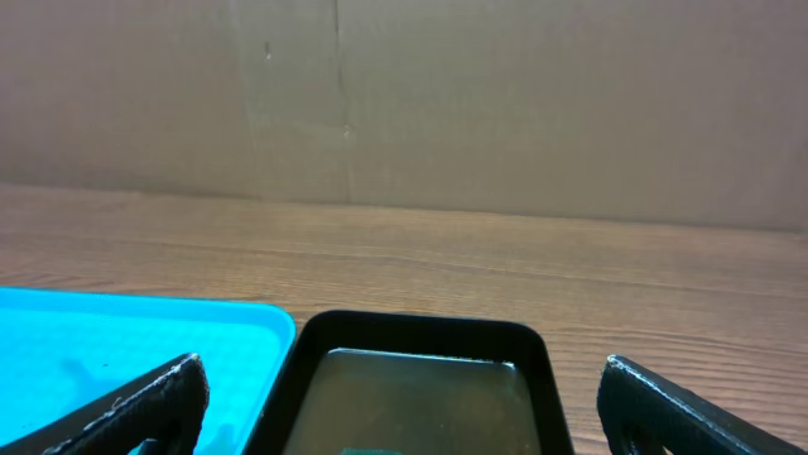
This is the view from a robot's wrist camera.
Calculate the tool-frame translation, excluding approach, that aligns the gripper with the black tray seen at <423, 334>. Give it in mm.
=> Right by 18 millimetres, down by 152 millimetres.
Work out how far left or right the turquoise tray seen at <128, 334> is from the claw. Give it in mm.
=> Left by 253 millimetres.
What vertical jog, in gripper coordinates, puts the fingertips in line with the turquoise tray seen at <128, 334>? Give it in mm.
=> Down by 175 millimetres.
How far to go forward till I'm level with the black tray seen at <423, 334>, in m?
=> About 0.201 metres.
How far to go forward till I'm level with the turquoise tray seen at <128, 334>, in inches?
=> About 8.9 inches.
